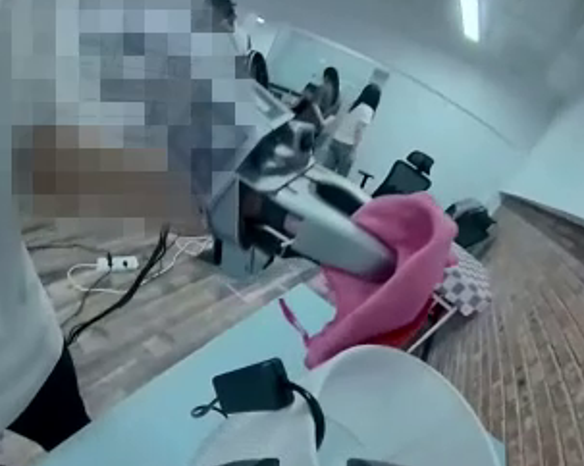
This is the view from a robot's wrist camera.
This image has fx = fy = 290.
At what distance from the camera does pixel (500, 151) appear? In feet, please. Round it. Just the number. 12
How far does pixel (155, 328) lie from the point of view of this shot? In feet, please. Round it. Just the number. 4
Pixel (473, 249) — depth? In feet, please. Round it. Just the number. 9
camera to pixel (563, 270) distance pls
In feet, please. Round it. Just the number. 3
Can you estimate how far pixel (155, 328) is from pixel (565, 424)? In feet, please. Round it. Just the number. 5
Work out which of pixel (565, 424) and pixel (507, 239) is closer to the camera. pixel (565, 424)
